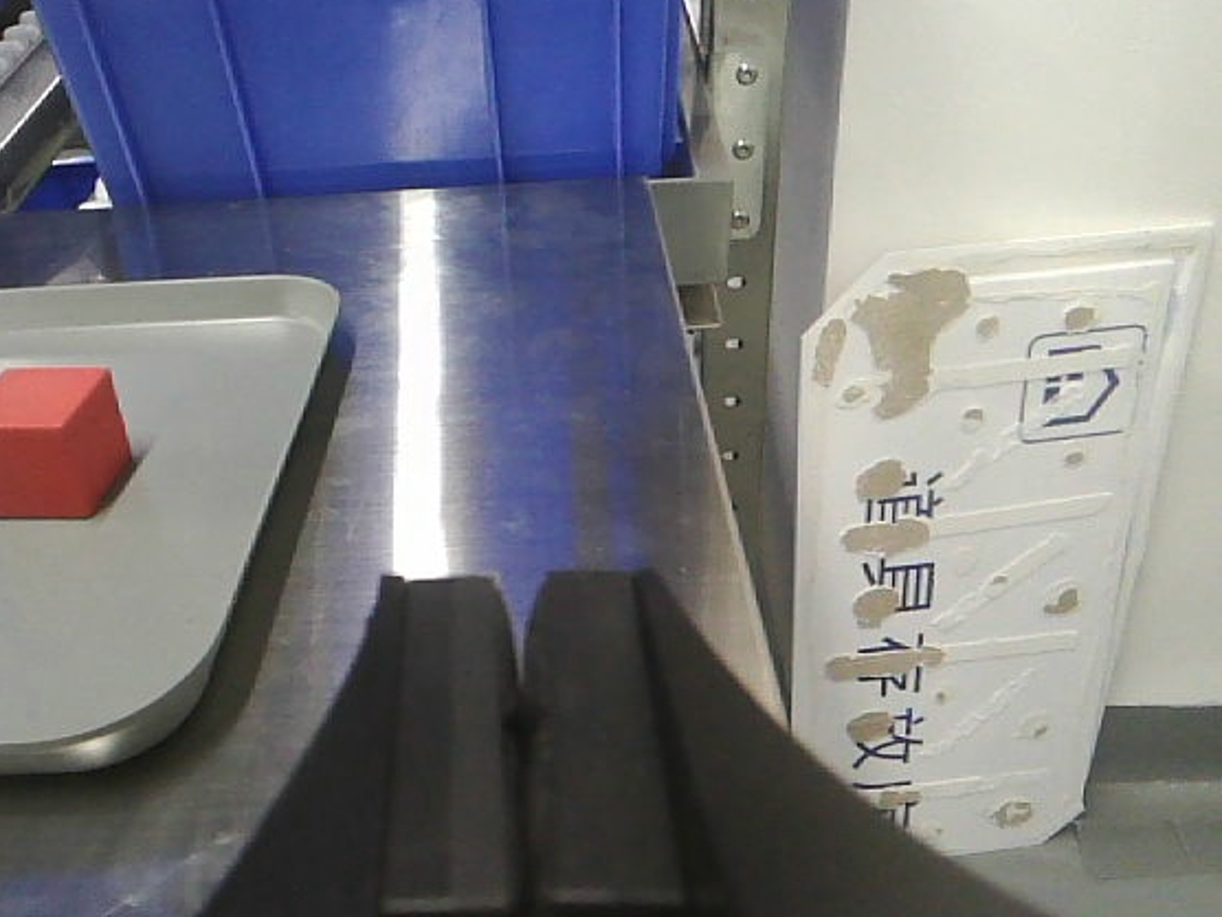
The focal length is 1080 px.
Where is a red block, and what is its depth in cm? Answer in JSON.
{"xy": [38, 443], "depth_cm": 33.4}
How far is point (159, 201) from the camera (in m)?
0.615
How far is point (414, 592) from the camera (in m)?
0.105
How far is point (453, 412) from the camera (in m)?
0.392
